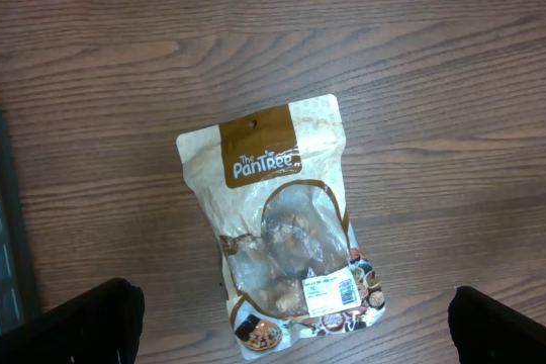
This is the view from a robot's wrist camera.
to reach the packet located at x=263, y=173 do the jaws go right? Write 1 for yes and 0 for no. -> 0
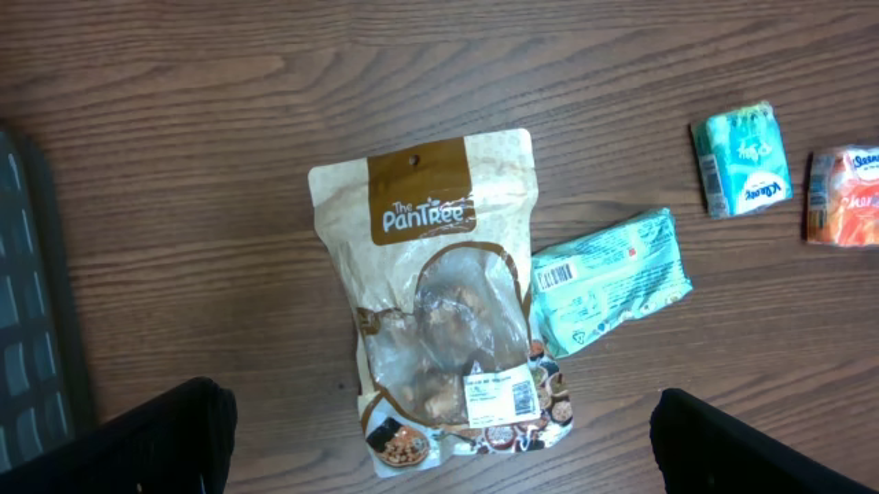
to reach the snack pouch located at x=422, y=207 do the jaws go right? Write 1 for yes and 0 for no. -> 0
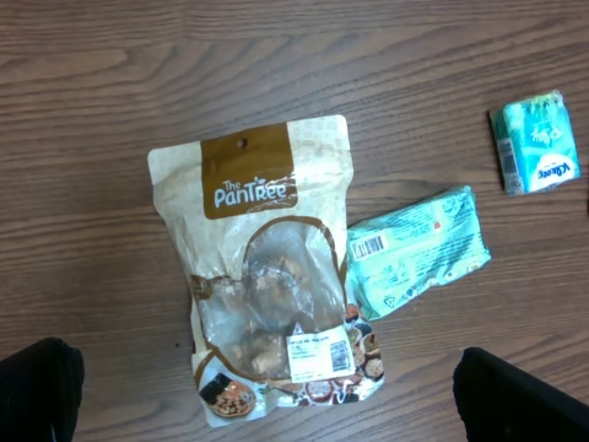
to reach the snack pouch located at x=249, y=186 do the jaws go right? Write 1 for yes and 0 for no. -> 0
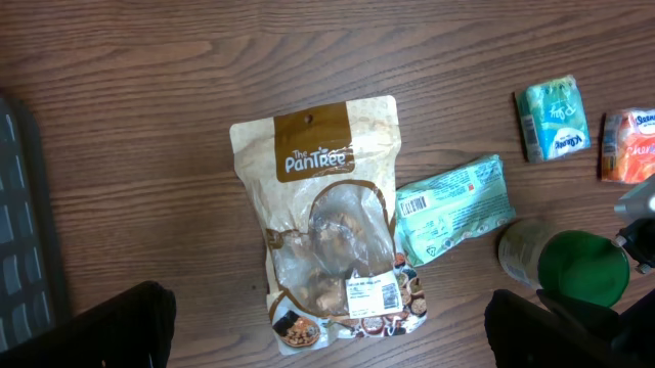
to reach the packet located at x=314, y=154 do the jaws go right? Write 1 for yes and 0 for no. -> 0
